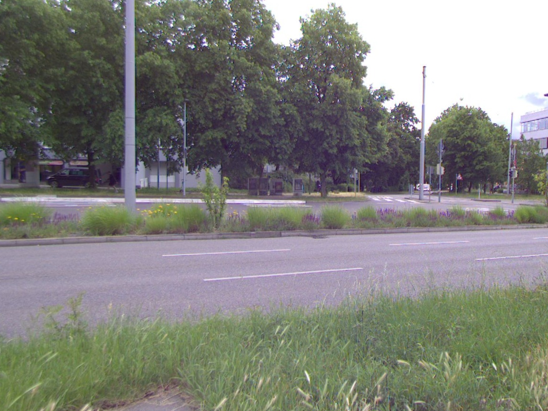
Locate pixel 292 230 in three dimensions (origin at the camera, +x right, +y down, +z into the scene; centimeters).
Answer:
(60, 77, 1498)

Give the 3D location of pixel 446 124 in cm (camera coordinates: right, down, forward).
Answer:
(2325, -1047, 6077)

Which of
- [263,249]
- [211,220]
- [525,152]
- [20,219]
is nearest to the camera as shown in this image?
[263,249]

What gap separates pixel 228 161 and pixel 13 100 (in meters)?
13.4

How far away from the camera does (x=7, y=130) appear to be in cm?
2693

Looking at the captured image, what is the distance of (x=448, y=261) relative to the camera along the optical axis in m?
9.26

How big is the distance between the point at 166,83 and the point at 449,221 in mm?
20433

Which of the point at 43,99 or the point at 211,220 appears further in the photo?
the point at 43,99

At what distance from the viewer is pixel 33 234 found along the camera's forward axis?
1261cm

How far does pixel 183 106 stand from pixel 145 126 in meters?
3.09

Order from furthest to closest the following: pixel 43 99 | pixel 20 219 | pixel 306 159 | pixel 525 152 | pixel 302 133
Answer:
1. pixel 525 152
2. pixel 306 159
3. pixel 302 133
4. pixel 43 99
5. pixel 20 219

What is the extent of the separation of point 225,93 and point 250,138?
3.37m

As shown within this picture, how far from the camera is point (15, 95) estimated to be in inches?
1125

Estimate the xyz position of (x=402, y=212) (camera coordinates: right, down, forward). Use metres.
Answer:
(4.99, 0.27, 17.65)

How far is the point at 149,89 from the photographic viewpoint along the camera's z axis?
32443 mm

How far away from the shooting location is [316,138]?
114 ft

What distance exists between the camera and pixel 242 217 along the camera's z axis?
15.3 metres

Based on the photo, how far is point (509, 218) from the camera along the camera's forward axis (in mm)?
19411

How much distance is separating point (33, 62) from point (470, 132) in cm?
4992

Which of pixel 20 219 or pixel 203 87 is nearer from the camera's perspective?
pixel 20 219

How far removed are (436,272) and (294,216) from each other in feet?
25.6

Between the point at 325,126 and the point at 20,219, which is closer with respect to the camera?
the point at 20,219

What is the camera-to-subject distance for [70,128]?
3480 centimetres
